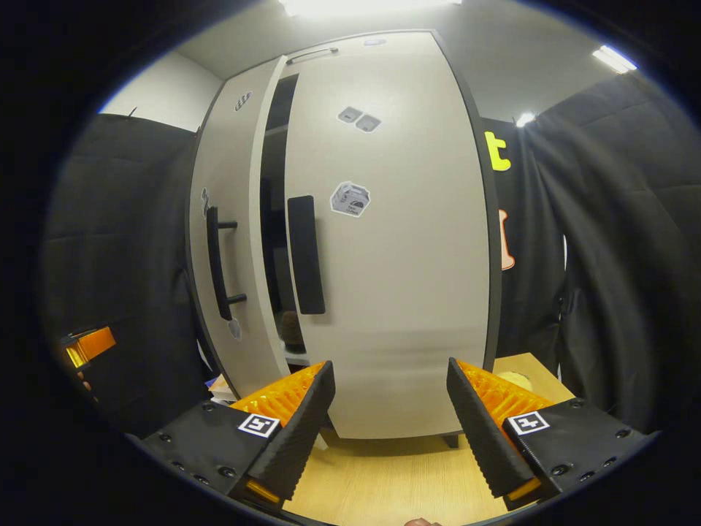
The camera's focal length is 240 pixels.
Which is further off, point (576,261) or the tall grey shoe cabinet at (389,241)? point (576,261)
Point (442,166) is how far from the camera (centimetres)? 22.7 cm
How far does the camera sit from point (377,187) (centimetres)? 24.0 cm
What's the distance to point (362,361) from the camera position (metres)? 0.271 m
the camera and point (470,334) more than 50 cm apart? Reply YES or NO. NO
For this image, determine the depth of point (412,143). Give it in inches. 9.0 in
